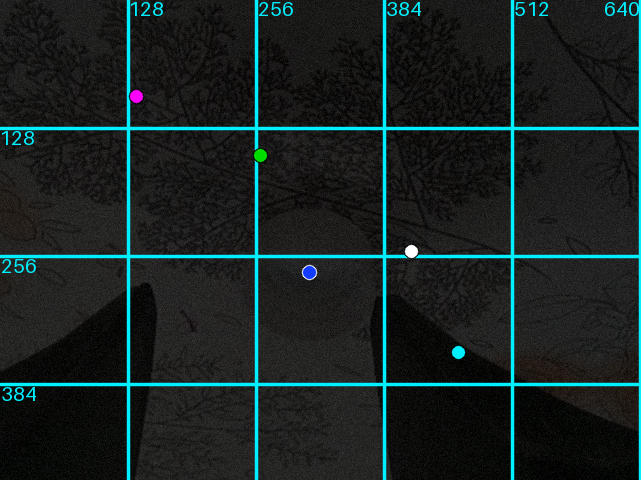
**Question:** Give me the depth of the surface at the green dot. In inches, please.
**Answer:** About 6 inches.

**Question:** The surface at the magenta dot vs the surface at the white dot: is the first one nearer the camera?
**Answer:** Yep.

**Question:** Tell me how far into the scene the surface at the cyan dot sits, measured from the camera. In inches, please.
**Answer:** About 4 inches.

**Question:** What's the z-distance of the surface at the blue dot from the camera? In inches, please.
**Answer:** About 6 inches.

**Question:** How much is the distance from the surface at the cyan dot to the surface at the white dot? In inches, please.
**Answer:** About 2 inches.

